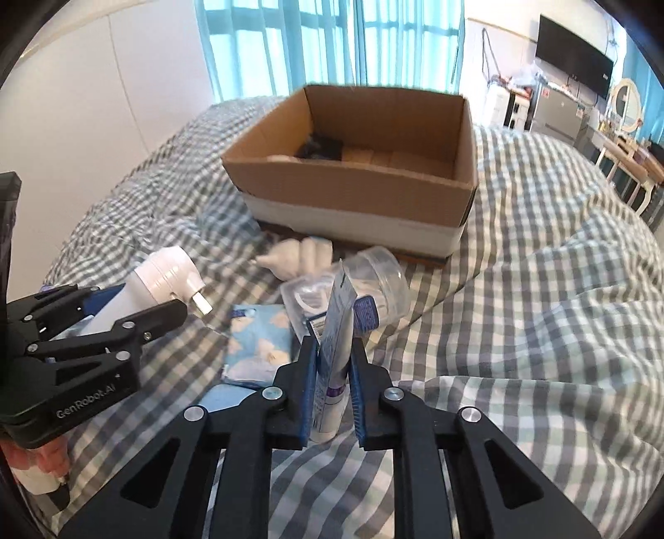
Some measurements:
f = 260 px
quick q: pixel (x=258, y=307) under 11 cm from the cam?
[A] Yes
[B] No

B

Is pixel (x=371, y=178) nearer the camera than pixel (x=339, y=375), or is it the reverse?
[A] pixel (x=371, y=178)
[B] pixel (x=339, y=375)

B

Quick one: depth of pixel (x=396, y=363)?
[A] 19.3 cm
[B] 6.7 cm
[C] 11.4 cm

A

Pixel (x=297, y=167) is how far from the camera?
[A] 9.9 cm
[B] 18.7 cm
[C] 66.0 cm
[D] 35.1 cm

B

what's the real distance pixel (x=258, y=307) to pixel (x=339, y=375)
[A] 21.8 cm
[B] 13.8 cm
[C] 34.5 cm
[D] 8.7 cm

B

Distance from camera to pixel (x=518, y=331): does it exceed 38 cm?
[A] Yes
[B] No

B

